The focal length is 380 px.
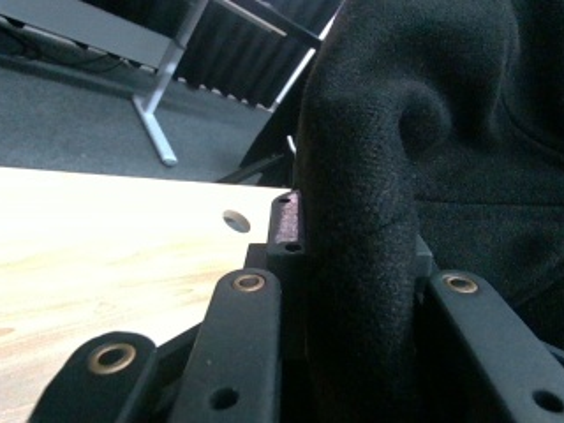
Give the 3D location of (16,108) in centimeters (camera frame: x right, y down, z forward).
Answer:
(-96.1, -37.4, 141.6)

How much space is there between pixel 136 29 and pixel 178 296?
61.15 inches

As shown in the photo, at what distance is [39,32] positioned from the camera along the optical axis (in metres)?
1.871

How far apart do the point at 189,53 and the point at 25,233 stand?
2.126m

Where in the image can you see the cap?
(469, 150)

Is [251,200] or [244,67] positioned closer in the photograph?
[251,200]

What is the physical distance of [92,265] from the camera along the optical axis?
1.297 ft

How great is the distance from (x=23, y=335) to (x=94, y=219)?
6.21 inches

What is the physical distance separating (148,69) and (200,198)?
1905 mm

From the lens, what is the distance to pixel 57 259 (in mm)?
377

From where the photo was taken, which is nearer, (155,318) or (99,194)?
(155,318)

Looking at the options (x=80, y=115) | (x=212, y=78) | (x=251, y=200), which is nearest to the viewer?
(x=251, y=200)

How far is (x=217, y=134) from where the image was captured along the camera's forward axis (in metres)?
2.161

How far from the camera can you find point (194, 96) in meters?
2.383

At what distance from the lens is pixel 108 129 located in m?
1.635

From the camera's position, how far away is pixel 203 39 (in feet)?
7.338

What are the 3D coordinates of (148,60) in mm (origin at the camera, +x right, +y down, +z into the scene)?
(-597, -678, 1738)

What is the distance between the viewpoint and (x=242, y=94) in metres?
2.651
